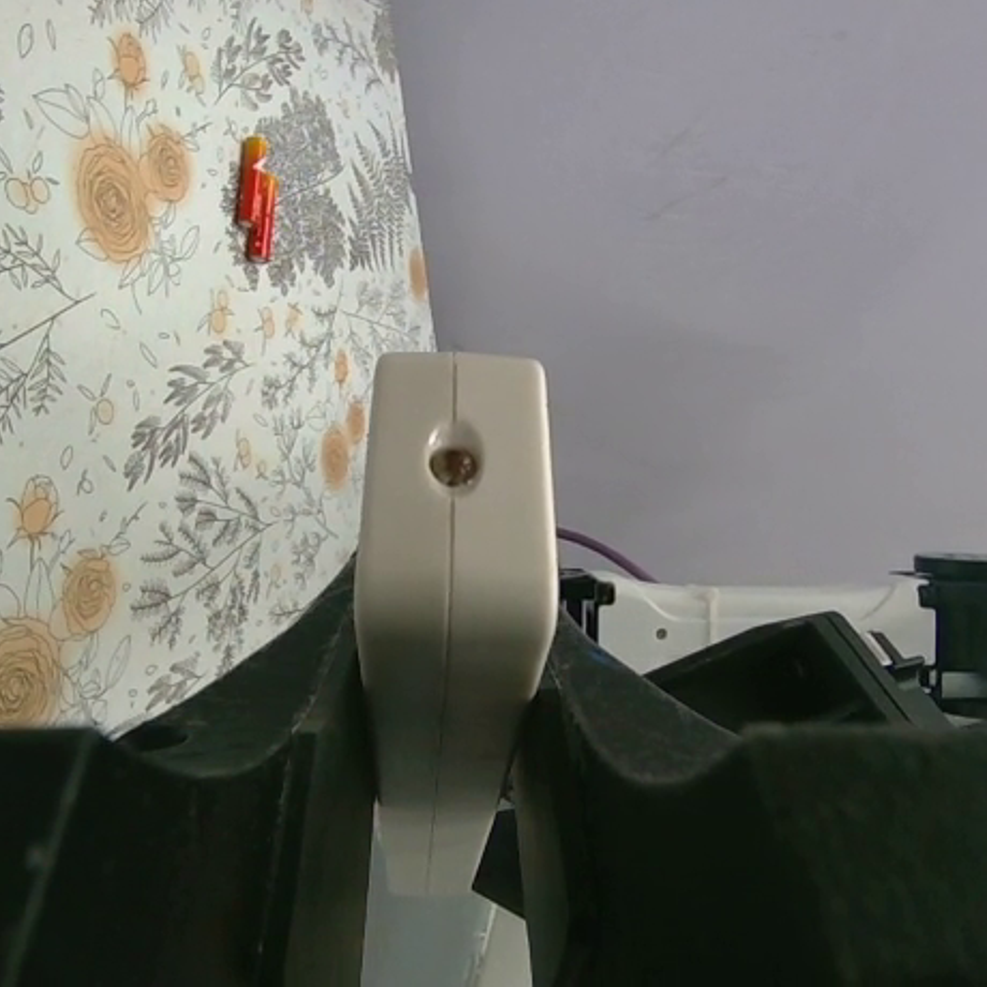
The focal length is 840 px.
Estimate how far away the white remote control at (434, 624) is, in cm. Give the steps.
Physical span ~ 2.0 cm
Opposite edges: (357, 624), (554, 624)
Span in the image = 554 - 357 = 197 px
Depth = focal length * physical span / span in the image = 840 * 2.0 / 197 = 8.5 cm
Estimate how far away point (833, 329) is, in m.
0.67
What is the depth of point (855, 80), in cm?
58.7
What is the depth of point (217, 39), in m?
0.37
